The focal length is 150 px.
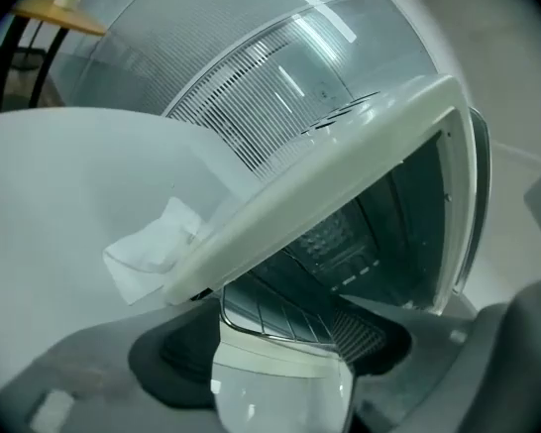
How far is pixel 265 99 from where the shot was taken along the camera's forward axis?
675 mm

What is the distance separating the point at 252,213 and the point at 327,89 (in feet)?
3.120

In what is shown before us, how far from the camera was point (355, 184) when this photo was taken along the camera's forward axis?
63 mm

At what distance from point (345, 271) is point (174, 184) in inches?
17.01

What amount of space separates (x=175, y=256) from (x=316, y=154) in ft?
0.490

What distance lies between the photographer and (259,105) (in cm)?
68.9

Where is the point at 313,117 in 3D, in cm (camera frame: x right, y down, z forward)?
(23.2, -54.3, 71.5)

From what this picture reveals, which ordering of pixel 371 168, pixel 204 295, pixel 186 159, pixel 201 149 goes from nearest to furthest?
pixel 371 168 < pixel 204 295 < pixel 186 159 < pixel 201 149

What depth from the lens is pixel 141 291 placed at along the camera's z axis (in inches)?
3.74

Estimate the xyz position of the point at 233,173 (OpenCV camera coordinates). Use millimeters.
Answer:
(-132, -152, 511)

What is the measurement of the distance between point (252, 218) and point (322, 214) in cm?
3.3

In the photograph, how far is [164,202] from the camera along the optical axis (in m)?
0.181

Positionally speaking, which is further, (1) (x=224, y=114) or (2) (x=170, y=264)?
(1) (x=224, y=114)

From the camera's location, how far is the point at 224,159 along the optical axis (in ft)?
1.764

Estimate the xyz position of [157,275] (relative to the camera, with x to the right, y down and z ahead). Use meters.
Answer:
(-0.108, 0.055, 0.115)

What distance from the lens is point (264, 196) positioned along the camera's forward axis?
66 millimetres

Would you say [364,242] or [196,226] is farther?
[364,242]

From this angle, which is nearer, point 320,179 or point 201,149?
point 320,179

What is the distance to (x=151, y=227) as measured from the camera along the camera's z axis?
0.133 meters

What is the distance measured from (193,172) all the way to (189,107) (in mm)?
708

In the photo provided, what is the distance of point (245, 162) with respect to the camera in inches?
32.22

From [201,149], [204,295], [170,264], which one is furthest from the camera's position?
[201,149]

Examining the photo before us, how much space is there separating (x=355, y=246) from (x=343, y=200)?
379mm
